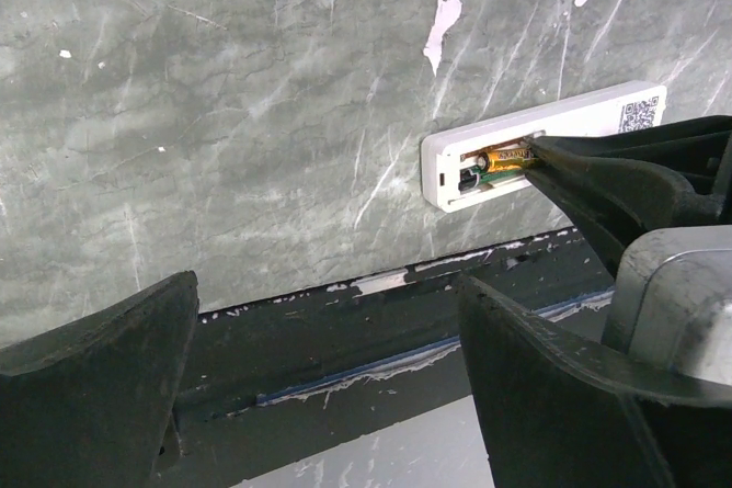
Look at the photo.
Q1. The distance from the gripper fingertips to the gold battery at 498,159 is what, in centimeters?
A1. 12.3 cm

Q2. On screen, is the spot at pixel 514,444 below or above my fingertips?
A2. below

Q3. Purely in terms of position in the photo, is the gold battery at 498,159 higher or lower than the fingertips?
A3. higher

